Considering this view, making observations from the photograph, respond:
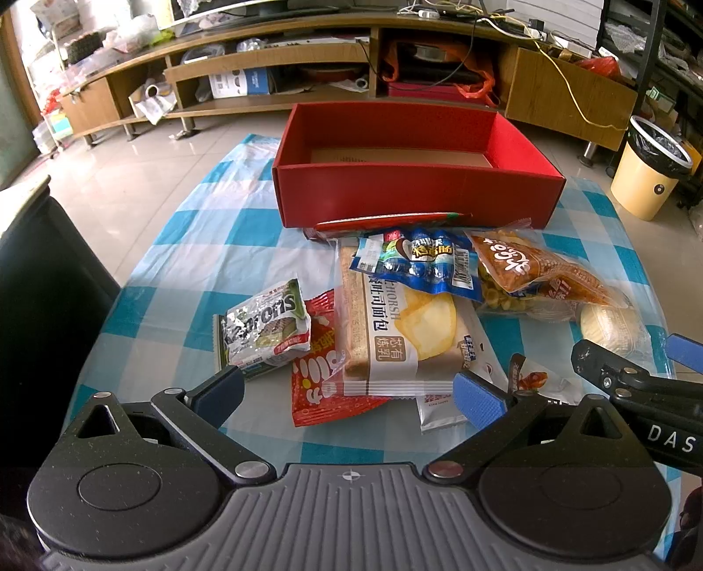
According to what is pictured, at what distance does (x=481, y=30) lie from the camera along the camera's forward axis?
62.0 cm

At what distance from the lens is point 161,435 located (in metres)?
0.080

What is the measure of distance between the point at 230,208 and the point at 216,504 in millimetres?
339

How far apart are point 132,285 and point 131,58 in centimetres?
123.8

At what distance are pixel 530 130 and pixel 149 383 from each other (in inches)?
53.28

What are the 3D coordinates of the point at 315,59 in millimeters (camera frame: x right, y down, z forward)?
(-98, -663, 740)

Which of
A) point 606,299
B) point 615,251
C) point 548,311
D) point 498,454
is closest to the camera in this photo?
point 498,454

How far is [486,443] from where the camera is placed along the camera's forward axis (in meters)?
0.067

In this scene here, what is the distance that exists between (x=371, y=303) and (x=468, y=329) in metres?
0.066

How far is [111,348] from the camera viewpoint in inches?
9.57

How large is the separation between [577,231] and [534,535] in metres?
0.386

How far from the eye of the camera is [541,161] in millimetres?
294

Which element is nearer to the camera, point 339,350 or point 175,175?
point 339,350

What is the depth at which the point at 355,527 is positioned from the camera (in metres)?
0.044

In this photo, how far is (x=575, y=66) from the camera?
57.8cm

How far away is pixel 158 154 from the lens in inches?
39.45

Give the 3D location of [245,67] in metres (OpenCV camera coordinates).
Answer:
(-0.318, -0.694, 0.779)

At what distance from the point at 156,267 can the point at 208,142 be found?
92.9cm

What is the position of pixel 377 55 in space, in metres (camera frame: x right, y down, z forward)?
(0.076, -0.680, 0.742)

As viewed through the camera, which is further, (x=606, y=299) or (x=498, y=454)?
(x=606, y=299)

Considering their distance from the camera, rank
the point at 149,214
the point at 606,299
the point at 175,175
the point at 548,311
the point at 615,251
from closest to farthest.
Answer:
the point at 606,299
the point at 548,311
the point at 615,251
the point at 149,214
the point at 175,175

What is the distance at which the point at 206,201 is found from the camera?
351 mm

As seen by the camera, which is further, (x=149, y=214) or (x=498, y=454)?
(x=149, y=214)
